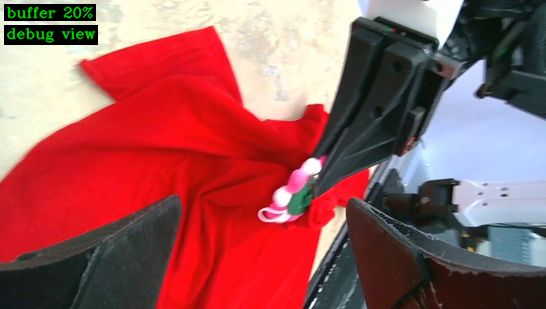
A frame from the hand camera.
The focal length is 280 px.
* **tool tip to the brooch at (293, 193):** 6.6 cm
